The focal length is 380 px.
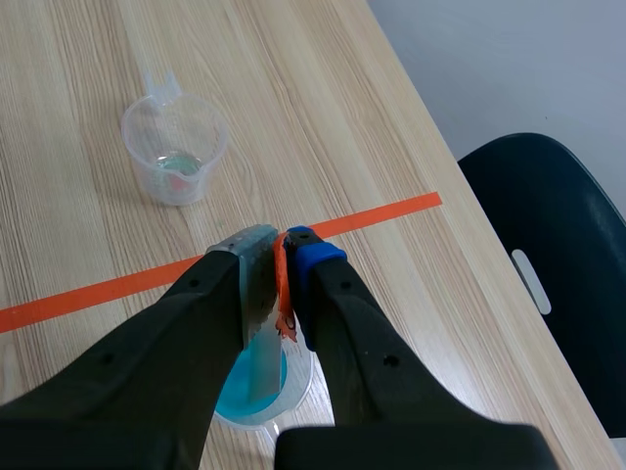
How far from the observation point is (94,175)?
0.405m

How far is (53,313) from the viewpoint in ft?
1.127

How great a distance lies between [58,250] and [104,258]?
42mm

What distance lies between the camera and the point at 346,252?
458 mm

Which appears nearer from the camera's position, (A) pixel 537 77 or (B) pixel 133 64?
(B) pixel 133 64

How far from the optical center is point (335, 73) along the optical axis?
1.878ft

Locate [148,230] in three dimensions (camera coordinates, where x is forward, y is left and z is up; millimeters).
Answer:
(399, 179, 3)

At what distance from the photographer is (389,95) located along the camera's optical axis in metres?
0.587

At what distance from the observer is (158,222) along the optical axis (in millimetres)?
406

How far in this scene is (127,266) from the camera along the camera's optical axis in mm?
379

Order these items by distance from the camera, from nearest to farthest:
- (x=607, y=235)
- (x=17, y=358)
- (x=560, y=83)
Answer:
(x=17, y=358) → (x=607, y=235) → (x=560, y=83)

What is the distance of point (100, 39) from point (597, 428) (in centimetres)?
78.5

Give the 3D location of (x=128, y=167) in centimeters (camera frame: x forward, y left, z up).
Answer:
(41.9, 21.0, 7.2)

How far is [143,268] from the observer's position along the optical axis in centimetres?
38.2

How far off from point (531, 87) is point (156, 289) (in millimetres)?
950

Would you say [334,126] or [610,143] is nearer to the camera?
[334,126]

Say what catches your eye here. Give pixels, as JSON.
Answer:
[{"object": "plate", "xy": [258, 333]}]

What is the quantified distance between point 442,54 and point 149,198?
82.0 cm
